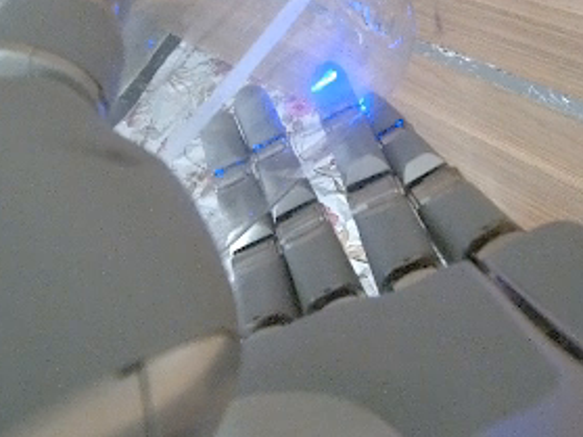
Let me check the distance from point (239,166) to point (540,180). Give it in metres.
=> 0.325 m
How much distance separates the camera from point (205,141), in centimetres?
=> 14.1 cm
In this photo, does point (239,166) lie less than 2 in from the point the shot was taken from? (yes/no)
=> No
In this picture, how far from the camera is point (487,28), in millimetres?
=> 257 mm
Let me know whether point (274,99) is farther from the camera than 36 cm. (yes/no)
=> No
